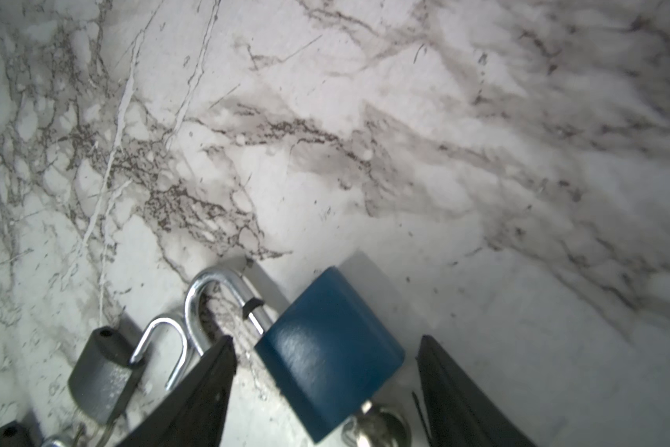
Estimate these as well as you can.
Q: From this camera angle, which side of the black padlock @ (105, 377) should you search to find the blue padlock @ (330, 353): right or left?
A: right
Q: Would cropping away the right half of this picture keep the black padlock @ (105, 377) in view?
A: yes
